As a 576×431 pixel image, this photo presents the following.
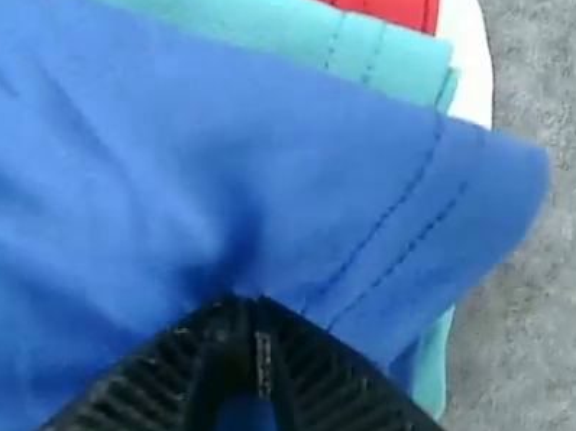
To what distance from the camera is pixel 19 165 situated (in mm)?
133

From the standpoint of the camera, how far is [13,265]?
0.441ft

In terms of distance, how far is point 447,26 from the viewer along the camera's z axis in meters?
0.160

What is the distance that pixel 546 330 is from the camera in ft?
0.625

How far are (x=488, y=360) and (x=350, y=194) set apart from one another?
85mm

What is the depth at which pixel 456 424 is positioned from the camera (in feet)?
0.628

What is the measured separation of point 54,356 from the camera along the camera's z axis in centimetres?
13.6

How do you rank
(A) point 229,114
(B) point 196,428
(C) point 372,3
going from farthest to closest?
(C) point 372,3, (A) point 229,114, (B) point 196,428

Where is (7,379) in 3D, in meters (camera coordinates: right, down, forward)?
(-0.057, 0.034, 0.134)

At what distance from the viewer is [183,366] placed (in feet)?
0.362

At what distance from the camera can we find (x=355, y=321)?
139 millimetres

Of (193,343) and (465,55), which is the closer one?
(193,343)

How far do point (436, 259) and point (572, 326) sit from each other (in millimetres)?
81

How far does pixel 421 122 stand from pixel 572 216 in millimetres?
84

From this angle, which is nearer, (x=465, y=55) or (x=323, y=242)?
(x=323, y=242)

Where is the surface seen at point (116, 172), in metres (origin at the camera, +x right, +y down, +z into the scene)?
(-0.035, -0.009, 0.133)

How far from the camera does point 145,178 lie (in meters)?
0.132

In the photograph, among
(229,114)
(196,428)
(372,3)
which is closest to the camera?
(196,428)

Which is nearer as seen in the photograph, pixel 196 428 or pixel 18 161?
pixel 196 428

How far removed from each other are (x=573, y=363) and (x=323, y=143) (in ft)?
0.381

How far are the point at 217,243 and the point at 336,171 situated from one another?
0.094ft

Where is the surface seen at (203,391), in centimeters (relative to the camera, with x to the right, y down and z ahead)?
(-1.4, 2.9, 10.9)
